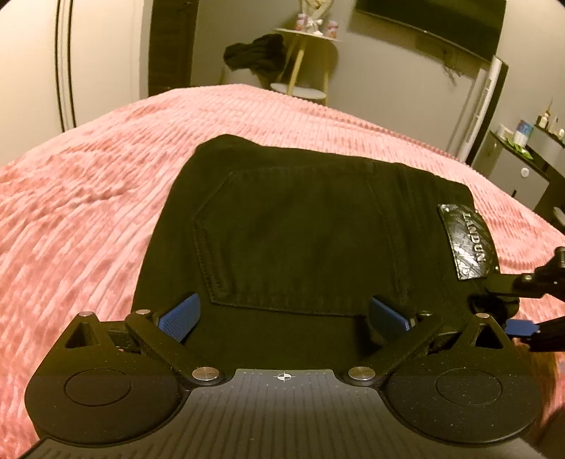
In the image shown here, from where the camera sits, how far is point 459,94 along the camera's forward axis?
4.674ft

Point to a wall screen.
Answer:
(430, 25)

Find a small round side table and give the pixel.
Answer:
(307, 63)

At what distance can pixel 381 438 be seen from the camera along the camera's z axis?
0.039 meters

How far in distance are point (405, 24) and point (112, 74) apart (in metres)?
1.854

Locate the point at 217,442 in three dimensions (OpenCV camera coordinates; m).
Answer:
(-0.013, 0.042, 0.039)

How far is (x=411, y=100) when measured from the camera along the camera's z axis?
164.1cm

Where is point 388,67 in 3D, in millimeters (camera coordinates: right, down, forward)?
(780, -1229, 1566)

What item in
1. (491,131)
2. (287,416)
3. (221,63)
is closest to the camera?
(287,416)

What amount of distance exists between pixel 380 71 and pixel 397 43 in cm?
27.8

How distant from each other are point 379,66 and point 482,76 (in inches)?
31.75

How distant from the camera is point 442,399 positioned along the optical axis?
0.045m

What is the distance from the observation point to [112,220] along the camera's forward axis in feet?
0.745

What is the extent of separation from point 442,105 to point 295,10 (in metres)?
1.337

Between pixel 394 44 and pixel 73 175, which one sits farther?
pixel 394 44

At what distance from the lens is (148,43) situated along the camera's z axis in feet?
3.329

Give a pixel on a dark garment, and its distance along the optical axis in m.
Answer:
(254, 53), 1.604 m

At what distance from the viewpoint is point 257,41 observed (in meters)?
1.619

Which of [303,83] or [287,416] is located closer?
[287,416]

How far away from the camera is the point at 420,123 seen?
5.629 feet

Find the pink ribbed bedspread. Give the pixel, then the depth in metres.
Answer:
(88, 197), 0.237 metres
